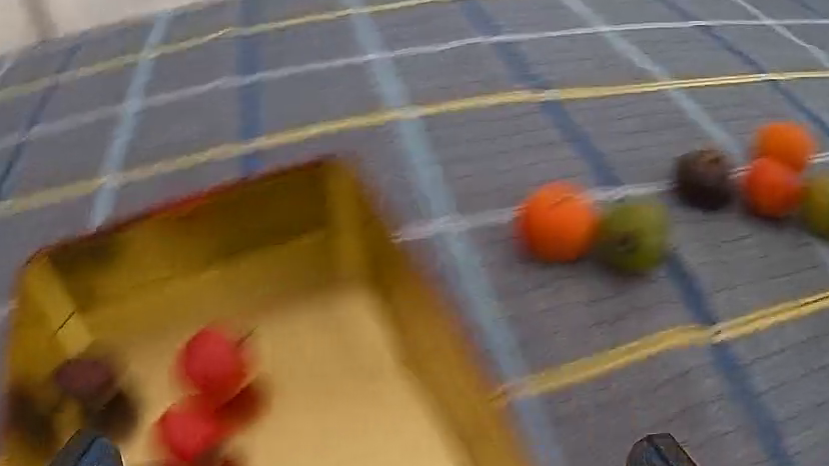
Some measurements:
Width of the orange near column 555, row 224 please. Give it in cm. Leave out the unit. 4.0
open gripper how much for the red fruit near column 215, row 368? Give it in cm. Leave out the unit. 3.0
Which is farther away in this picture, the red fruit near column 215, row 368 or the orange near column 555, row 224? orange
